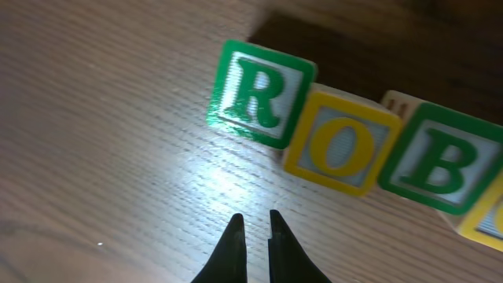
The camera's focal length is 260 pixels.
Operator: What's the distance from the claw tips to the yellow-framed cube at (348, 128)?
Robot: 2.0 inches.
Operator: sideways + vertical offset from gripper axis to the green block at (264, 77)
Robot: 0.2 inches to the right, then 2.2 inches up.
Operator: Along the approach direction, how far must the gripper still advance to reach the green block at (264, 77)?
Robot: 0.3 inches.
